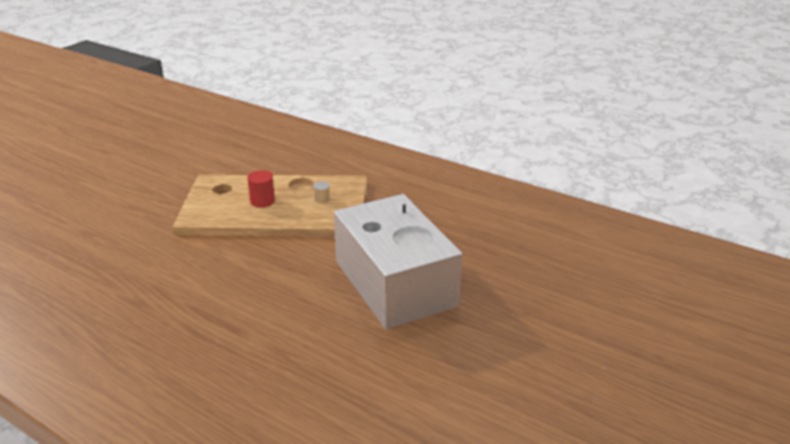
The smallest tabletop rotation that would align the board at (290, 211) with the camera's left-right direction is 1°.
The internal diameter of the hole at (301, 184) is 3 cm.
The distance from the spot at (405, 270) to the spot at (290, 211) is 21 cm.
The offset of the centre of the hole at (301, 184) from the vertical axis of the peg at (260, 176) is 5 cm.
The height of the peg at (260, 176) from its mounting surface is 3 cm.
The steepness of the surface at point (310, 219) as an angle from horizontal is 0°.
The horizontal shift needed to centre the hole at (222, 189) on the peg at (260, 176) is 6 cm.
